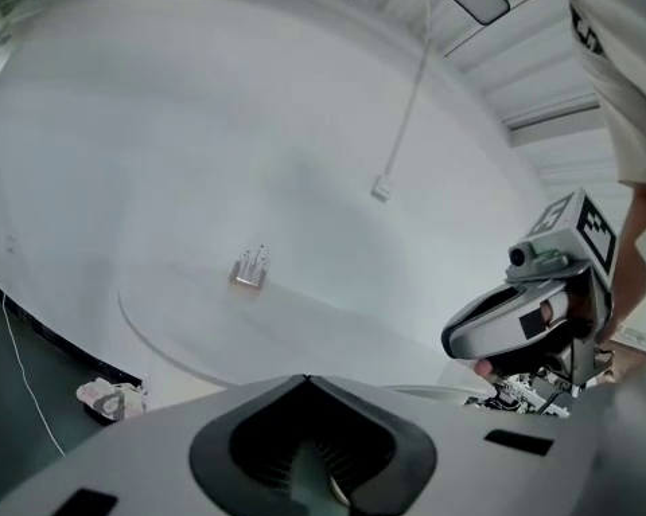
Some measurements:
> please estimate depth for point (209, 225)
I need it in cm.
70.7 centimeters
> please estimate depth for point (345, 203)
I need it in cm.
85.8 centimeters
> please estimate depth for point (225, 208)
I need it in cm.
72.2 centimeters
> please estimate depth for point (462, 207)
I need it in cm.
107.8 centimeters
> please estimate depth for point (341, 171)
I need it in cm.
84.6 centimeters
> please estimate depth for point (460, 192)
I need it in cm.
107.0 centimeters
